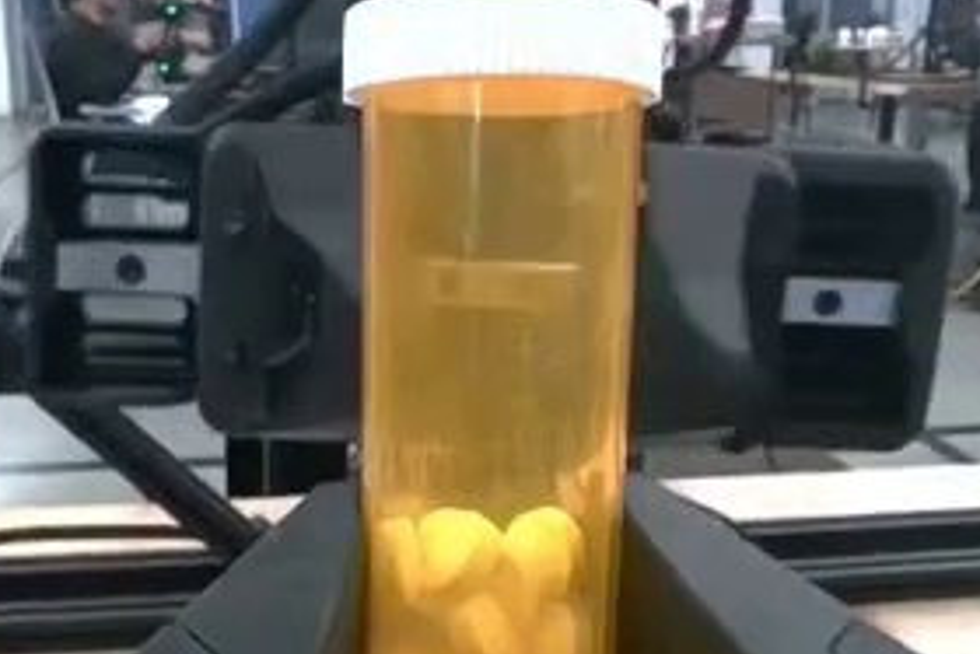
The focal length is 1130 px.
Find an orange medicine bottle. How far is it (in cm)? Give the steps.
Pixel: (502, 71)
Opposite edges: (365, 379), (628, 379)
Span in pixels = 628 − 365 = 263 px
Actual span ≈ 2.1 cm
Depth = focal length × actual span / span in pixels = 1130 × 2.1 / 263 = 9.0 cm
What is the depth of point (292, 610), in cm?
7.7
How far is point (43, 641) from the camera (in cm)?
58.7
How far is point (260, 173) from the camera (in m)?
0.20
